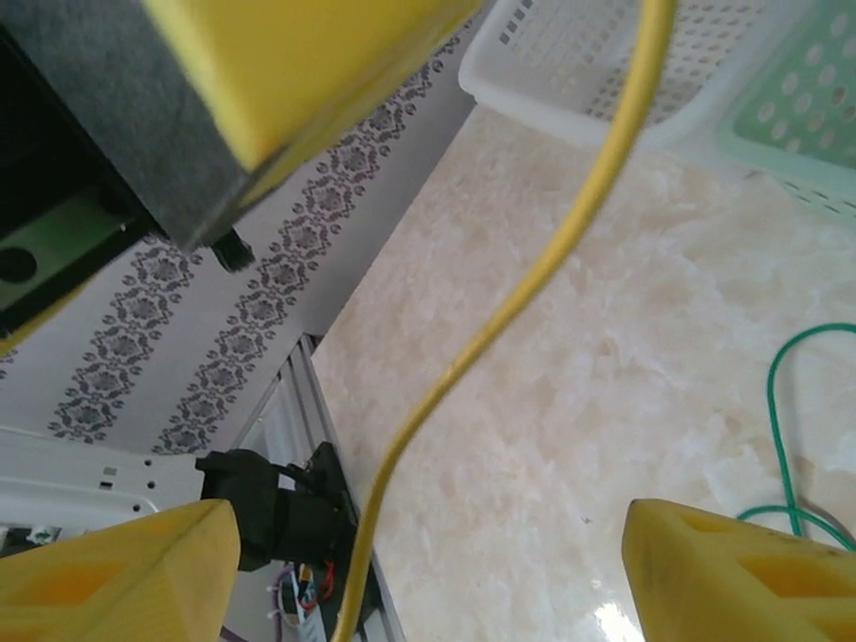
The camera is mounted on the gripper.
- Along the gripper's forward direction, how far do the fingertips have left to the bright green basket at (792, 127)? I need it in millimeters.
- 201 millimetres ahead.
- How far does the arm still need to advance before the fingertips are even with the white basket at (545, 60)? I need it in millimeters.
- Around 423 millimetres forward.
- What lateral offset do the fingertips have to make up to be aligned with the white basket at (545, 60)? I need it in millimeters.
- Best guess: 99 millimetres to the right.
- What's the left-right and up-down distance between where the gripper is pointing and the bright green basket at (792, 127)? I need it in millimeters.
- Move 178 millimetres to the right and 49 millimetres up.
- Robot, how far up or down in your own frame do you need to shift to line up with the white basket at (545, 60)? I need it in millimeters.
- Move 83 millimetres up.
